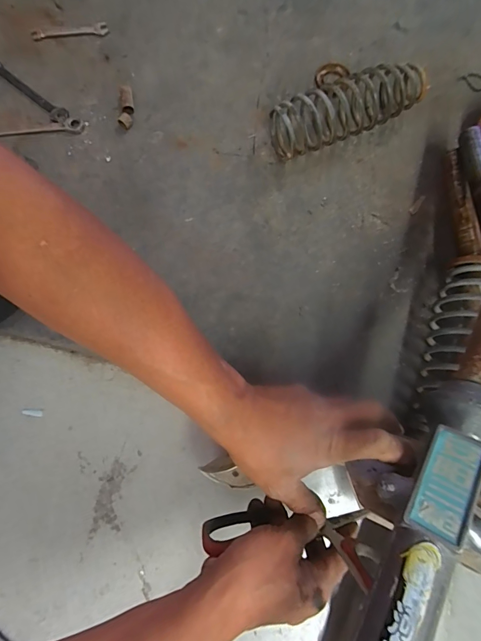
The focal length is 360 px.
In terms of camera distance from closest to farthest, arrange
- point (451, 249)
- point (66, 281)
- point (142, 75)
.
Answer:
1. point (66, 281)
2. point (451, 249)
3. point (142, 75)

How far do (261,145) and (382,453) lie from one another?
46.2 cm

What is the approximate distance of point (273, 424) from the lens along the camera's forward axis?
294mm

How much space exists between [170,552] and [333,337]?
1.088ft

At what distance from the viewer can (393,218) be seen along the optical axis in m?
0.52

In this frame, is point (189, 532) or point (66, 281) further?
point (189, 532)

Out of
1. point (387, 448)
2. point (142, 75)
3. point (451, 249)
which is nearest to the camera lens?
point (387, 448)

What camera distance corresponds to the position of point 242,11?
609 mm

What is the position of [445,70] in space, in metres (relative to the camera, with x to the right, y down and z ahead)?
(0.330, -0.404, 0.577)

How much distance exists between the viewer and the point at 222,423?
27.9 cm

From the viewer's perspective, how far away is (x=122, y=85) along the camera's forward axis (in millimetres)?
547

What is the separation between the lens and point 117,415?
46.2 centimetres

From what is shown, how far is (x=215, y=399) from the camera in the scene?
0.896 ft

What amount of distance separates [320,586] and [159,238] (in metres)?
0.43

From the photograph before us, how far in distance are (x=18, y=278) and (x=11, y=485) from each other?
0.37 meters

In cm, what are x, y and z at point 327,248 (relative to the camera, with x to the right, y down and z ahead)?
(12.2, -10.2, 50.6)

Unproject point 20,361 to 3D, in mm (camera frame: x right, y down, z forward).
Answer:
(-295, 55, 478)

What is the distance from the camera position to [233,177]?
1.728ft

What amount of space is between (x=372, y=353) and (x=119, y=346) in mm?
348

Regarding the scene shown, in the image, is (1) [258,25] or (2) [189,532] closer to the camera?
(2) [189,532]

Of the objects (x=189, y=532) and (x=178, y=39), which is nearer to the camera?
(x=189, y=532)

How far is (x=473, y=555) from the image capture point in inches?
10.15

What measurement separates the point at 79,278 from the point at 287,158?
398mm
